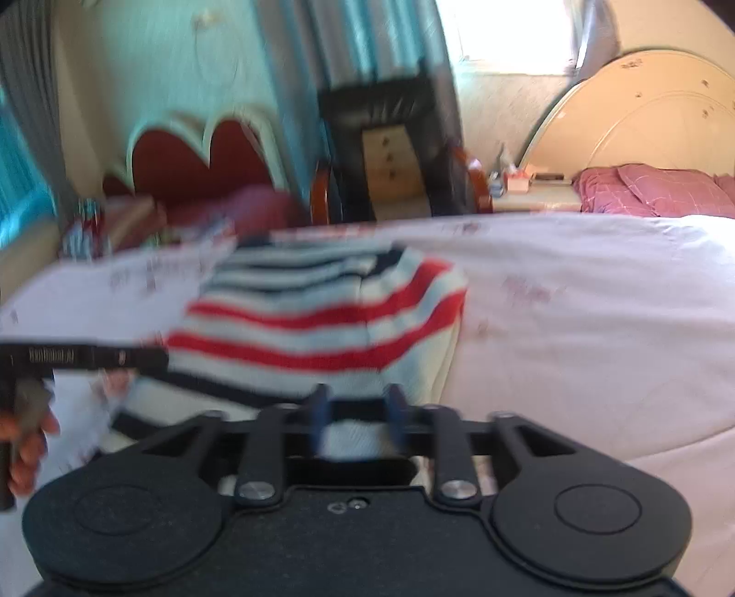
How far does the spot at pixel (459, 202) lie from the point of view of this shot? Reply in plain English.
Somewhere near 119.3cm.
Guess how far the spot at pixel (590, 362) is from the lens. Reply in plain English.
20.1cm, roughly.
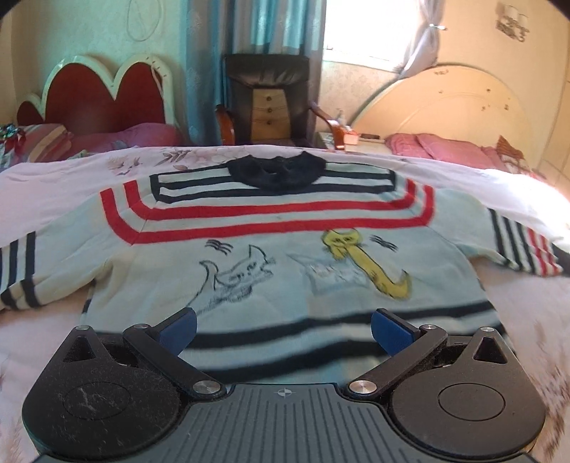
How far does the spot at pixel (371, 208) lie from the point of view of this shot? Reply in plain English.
Somewhere near 36.0cm.
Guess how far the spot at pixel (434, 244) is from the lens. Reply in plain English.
30.8cm, roughly.
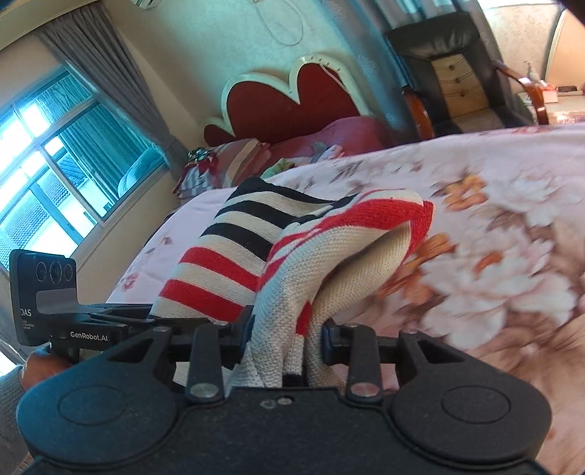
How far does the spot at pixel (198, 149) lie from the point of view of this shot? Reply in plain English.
Somewhere near 189.7cm.
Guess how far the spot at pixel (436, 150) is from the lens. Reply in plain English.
33.7cm, roughly.
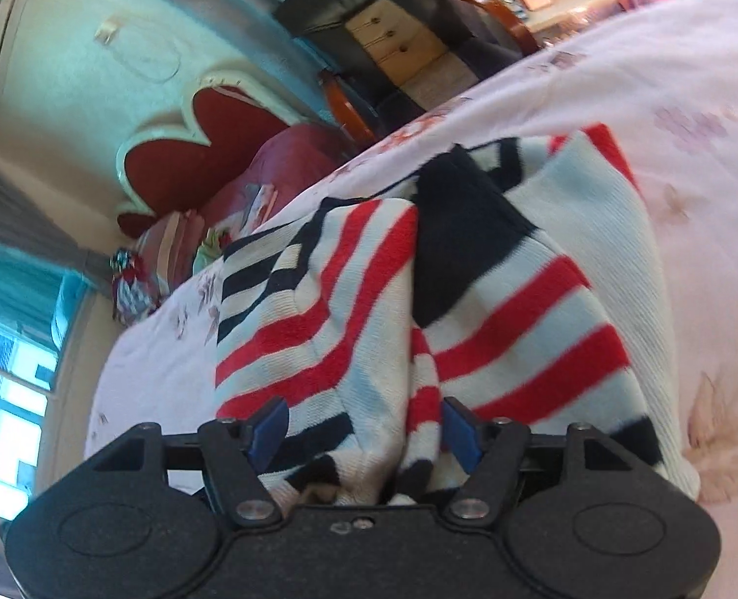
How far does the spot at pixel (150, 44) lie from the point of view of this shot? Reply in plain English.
Somewhere near 107.2cm.
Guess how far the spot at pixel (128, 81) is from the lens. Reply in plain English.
120.3cm, roughly.
